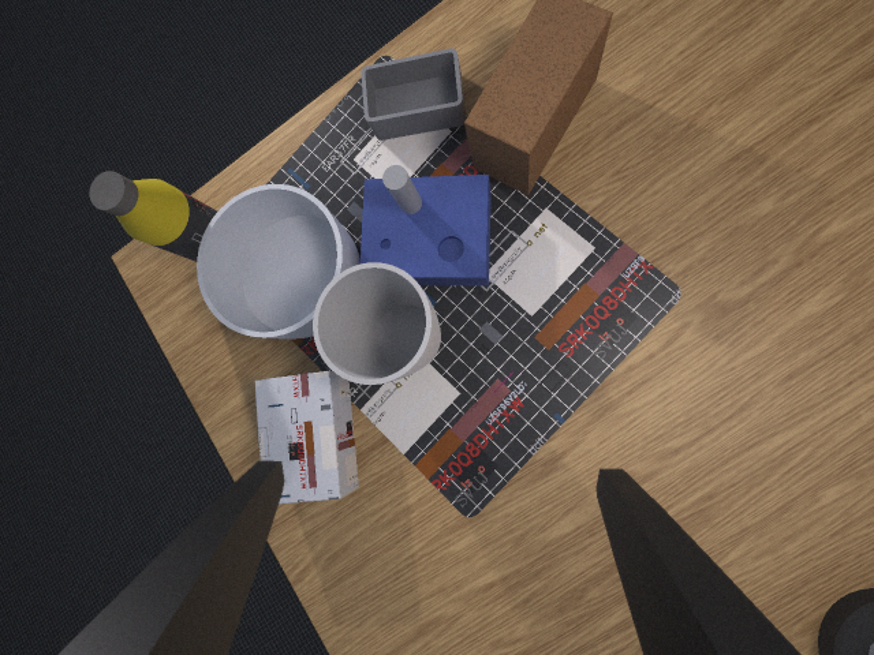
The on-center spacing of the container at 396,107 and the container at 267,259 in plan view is 20.0cm.
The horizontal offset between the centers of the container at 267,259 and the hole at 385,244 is 9.9cm.
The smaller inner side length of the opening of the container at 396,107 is 4.8cm.
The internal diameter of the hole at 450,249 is 2.2cm.
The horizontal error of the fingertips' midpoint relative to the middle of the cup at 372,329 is 10.5cm.
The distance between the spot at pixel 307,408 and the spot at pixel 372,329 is 8.9cm.
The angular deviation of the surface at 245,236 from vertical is 5°.
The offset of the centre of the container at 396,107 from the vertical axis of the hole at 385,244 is 14.8cm.
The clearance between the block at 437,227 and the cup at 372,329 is 1.1cm.
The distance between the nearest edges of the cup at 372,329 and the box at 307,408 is 2.6cm.
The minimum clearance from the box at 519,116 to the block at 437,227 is 1.1cm.
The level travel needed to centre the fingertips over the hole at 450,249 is 13.7cm.
